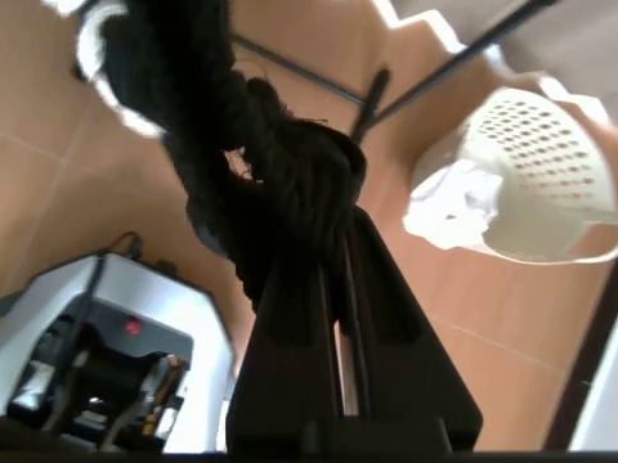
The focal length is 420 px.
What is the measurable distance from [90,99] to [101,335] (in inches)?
24.84

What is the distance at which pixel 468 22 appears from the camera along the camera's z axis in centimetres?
118.2

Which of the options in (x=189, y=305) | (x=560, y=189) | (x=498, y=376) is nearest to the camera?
(x=189, y=305)

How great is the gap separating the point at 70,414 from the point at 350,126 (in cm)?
100.5

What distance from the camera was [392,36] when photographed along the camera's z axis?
1259 mm

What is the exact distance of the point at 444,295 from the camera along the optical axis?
1.304 m

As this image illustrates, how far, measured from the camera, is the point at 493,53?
129.3 centimetres

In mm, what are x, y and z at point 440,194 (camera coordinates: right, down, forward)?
(289, -80, 933)

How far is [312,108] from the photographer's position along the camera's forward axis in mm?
1216

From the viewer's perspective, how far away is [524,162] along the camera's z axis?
1.215 m

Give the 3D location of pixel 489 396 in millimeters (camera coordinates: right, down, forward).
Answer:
(573, 526, 1341)

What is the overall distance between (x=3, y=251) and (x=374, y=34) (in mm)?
1192

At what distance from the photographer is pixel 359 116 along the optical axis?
1238mm

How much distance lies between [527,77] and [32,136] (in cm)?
143.5

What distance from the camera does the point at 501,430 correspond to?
1351 mm

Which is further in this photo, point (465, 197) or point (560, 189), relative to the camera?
point (560, 189)

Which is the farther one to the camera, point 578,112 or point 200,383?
point 578,112

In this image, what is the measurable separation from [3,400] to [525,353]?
4.683ft

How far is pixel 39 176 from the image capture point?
1074mm

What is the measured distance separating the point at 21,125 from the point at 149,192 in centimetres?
36.8

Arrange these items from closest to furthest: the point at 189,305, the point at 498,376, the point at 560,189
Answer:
the point at 189,305
the point at 560,189
the point at 498,376

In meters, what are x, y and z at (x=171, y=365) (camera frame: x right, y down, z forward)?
(-0.319, 0.313, 0.959)

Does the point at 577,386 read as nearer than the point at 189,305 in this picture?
No
